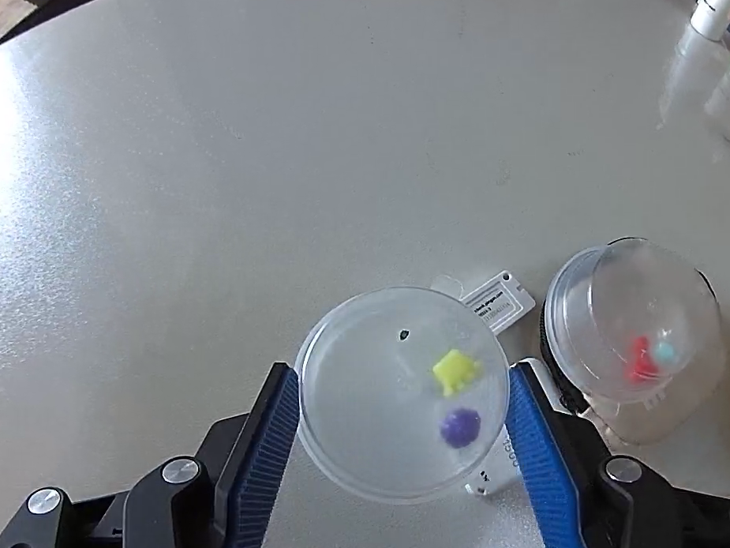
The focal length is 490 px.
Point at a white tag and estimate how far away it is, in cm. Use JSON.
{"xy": [498, 305], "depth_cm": 18.4}
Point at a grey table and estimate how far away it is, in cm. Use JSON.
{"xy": [240, 133], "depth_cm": 23.1}
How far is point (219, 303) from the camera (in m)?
0.186
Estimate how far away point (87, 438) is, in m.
0.153
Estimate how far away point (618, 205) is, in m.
0.224
